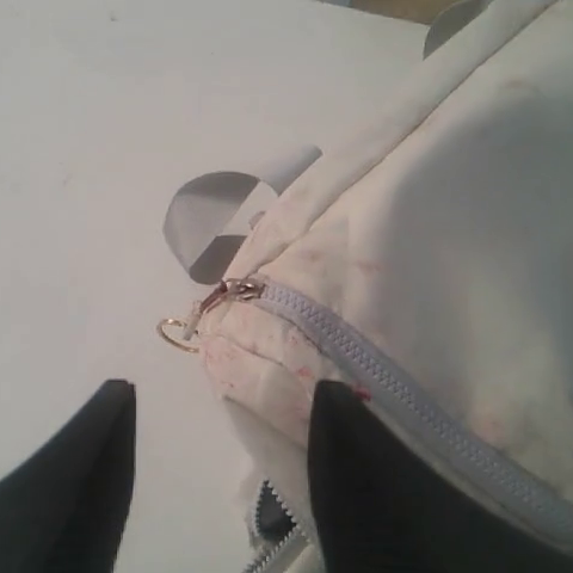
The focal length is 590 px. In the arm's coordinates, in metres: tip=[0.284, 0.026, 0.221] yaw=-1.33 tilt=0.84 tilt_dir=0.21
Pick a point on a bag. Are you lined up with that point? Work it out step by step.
Bag: pixel (460, 239)
Spot straight below the gripper: (206, 515)
Offset right in the image ≈ 0.117 m
Offset up in the image ≈ 0.111 m
Image right, in the arm's axes = (cos(yaw), sin(yaw)) = (cos(-1.33), sin(-1.33)) = (0.238, -0.971)
Image up, in the arm's axes = (-sin(yaw), cos(yaw)) = (0.971, 0.238)
Move = offset right · image right + offset up · image up = 0.117 · (0.238, -0.971) + 0.111 · (0.971, 0.238) = (0.136, -0.087) m
Goal = tip + move = (0.284, 0.026) + (0.136, -0.087) = (0.420, -0.061) m
Distance to move = √(0.136² + (-0.087)²) = 0.161 m
Lined up (within 0.02 m)? 0.161 ≥ 0.02, so no
